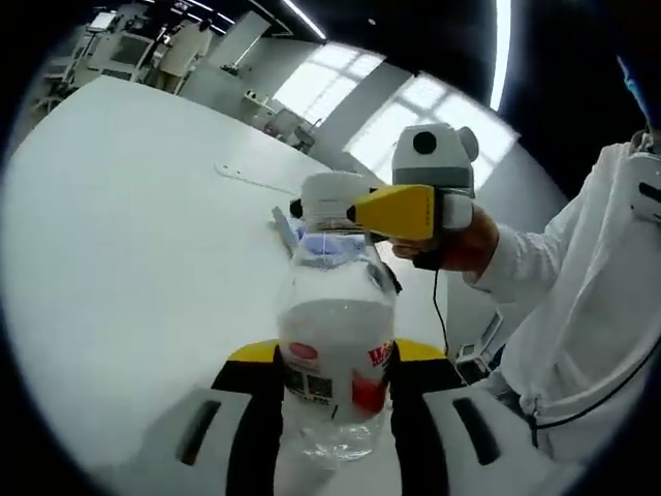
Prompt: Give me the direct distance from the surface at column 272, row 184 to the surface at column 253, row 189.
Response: Roughly 10.0 cm.

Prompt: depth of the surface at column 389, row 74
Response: Roughly 252.7 cm.

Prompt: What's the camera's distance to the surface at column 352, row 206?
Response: Roughly 8.8 cm.

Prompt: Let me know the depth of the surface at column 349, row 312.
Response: Roughly 7.7 cm.

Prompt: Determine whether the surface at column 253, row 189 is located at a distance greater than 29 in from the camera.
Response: No.

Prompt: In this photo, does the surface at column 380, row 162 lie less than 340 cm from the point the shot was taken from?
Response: Yes.

